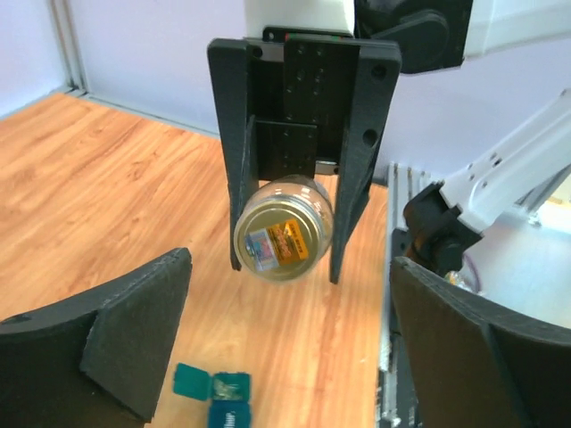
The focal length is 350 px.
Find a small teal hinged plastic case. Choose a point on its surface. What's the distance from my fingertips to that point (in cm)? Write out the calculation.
Where the fingertips would meet: pixel (289, 260), depth ≈ 14.9 cm
Small teal hinged plastic case: pixel (227, 390), depth ≈ 34.3 cm
Forward = object depth - fingertip depth = 34.3 - 14.9 = 19.4 cm
Right of the fingertips ≈ -6.3 cm
Down from the fingertips ≈ 15.3 cm
Distance = √(forward² + right² + down²) = √(19.4² + (-6.3)² + 15.3²) = 25.5 cm
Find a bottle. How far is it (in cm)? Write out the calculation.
Position in the image: (284, 226)
Opposite edges: (244, 207), (326, 248)
Size in pixels = √((326 - 244)² + (248 - 207)²) = 92 px
Real size ≈ 4.1 cm
Depth = focal length · real size / size in pixels = 350 · 4.1 / 92 = 15.6 cm
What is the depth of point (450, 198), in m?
0.404
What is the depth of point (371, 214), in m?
0.614
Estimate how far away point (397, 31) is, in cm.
23.1
